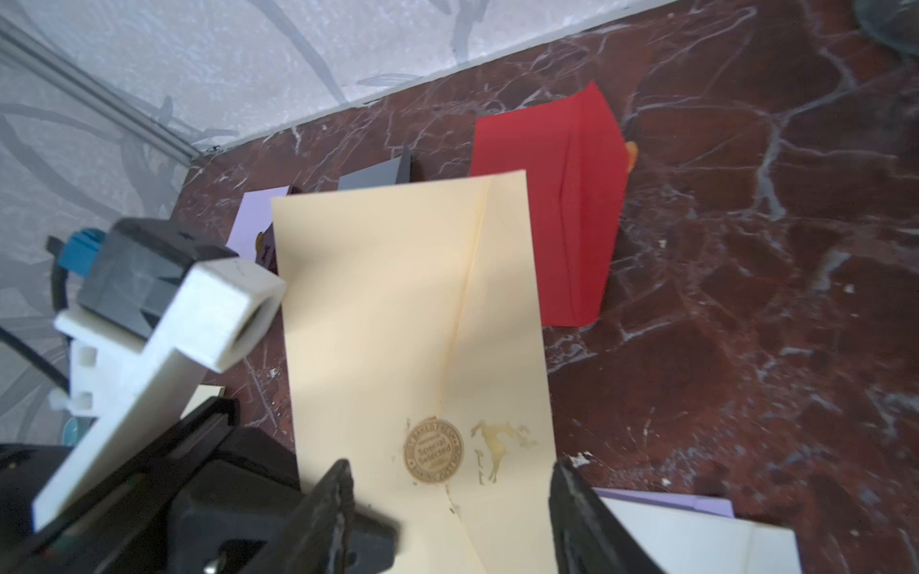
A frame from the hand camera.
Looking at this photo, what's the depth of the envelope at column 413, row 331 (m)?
0.139 metres

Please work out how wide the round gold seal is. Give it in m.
0.025 metres

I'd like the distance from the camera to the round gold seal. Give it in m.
0.138 metres

